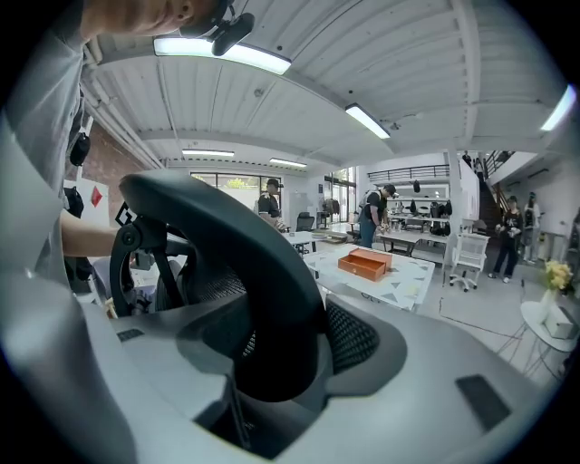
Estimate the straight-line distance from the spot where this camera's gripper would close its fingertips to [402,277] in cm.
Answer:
81.2

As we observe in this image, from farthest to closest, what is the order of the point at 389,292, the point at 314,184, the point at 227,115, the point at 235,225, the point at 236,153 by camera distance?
the point at 314,184
the point at 236,153
the point at 227,115
the point at 389,292
the point at 235,225

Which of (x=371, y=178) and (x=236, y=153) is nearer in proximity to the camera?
(x=236, y=153)

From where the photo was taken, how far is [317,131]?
2.664 m

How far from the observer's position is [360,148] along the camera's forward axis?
10.823 ft

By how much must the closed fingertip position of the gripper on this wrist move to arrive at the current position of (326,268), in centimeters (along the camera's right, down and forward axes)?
(22.7, 18.9, 69.9)

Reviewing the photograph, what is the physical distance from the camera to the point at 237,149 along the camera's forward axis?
3424mm

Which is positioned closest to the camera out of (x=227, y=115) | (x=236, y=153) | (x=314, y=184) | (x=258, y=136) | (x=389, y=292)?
(x=389, y=292)

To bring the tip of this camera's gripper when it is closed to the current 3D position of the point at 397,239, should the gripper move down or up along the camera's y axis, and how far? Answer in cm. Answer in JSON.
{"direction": "down", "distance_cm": 13.4}

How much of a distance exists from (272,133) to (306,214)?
2127 mm

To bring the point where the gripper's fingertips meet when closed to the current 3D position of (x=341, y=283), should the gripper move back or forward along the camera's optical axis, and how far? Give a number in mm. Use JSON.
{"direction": "forward", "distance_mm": 537}

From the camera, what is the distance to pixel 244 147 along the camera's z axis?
10.986 ft

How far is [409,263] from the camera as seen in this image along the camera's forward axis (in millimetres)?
760

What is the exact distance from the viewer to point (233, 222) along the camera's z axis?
79mm

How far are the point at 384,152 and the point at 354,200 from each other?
369.4 cm

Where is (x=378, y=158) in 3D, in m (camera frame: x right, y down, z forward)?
(2.630, -2.142, 3.424)

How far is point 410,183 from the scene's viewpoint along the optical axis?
2677 millimetres

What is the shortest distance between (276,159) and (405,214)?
3575 mm

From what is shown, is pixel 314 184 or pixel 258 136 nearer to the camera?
pixel 258 136

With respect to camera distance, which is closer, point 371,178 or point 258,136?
point 258,136

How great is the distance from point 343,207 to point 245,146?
17.097 feet

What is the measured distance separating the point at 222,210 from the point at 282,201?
5.586 m

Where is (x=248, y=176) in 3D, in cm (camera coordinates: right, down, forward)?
(-163.8, -207.2, 500.7)

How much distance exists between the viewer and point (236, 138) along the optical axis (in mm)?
2682

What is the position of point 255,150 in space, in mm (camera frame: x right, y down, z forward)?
(-1058, -2331, 3664)

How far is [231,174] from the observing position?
4.678 metres

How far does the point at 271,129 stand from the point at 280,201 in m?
3.149
